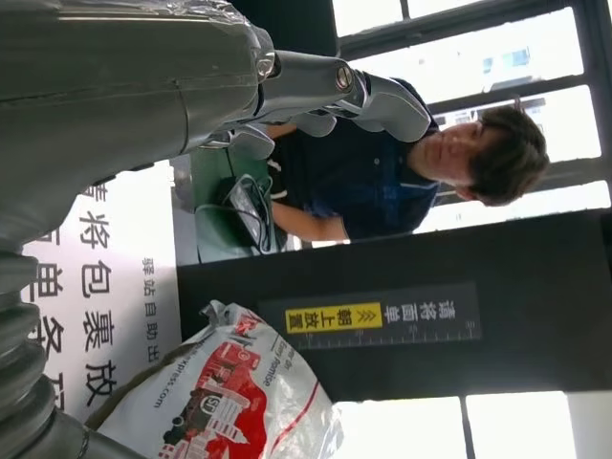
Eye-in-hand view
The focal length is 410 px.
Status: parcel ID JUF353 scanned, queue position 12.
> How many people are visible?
One person.
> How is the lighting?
Bright light comes through the windows, which look washed out, while the dark areas stay dim.
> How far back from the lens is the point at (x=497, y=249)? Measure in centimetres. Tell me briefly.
About 33.9cm from the camera.
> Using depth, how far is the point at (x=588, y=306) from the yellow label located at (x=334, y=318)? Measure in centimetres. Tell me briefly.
~20.7cm
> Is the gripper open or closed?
The robot hand looks open, with its fingers extended and not gripping anything.
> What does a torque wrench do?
It tightens a bolt or nut to a chosen torque.
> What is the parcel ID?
The parcel ID is JUF353.
